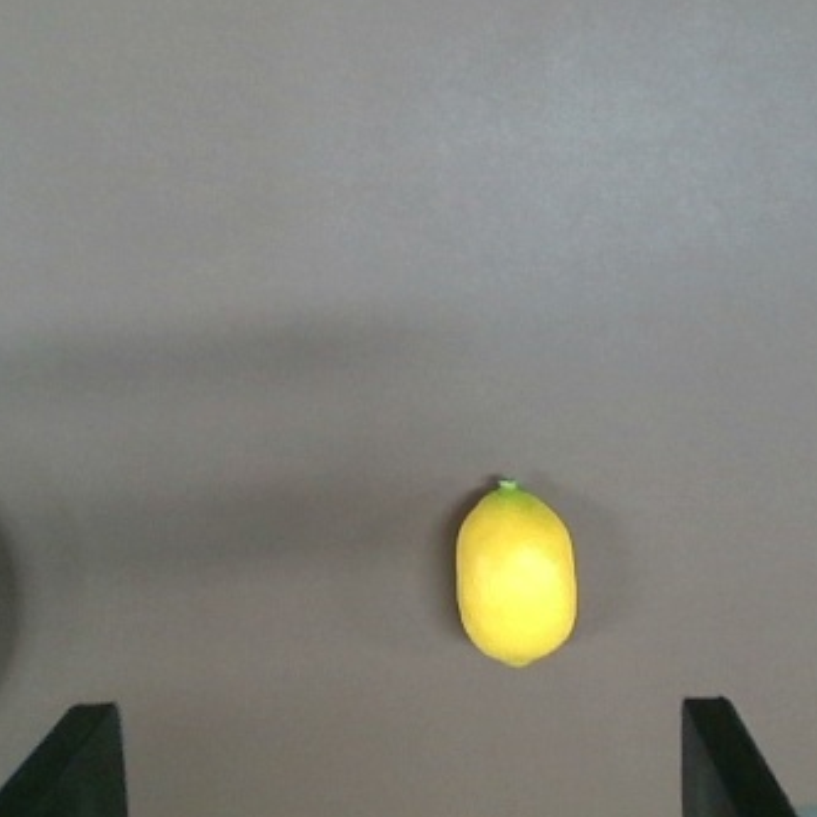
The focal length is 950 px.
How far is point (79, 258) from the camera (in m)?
0.49
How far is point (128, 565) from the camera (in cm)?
50.7
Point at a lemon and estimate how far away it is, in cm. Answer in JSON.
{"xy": [513, 540], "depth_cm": 45.5}
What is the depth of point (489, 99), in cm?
47.7
